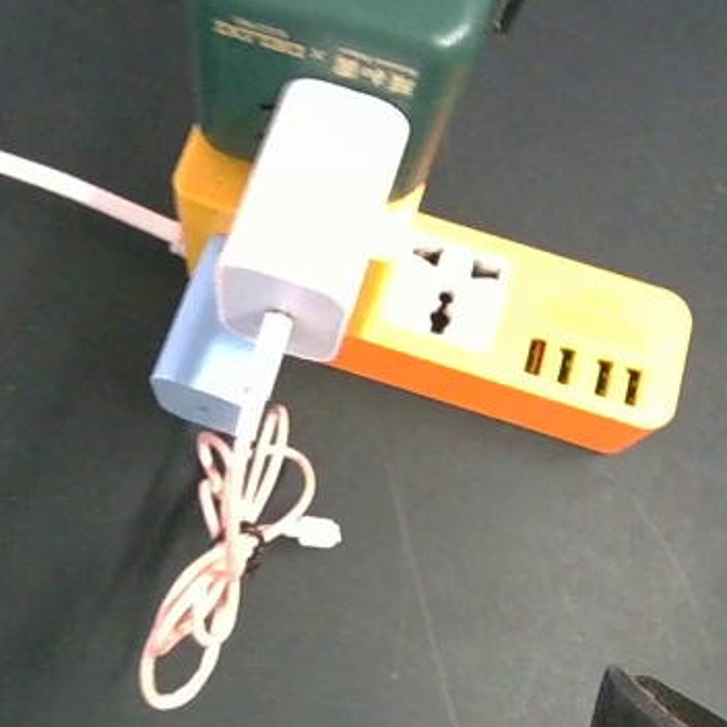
**If the white plug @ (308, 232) is handed over to where the rectangular orange plastic socket sits, which way does it travel in the image, left or right?**
Right.

**Is the claim 'the rectangular orange plastic socket is not on the left side of the photo' correct?**
Yes.

**If you spun the picture half a turn, which of the rectangular orange plastic socket or the white plug would sit higher in the frame?**
The rectangular orange plastic socket.

**If you spun the picture half a turn, which of the white plug or the rectangular orange plastic socket would sit higher in the frame?**
The rectangular orange plastic socket.

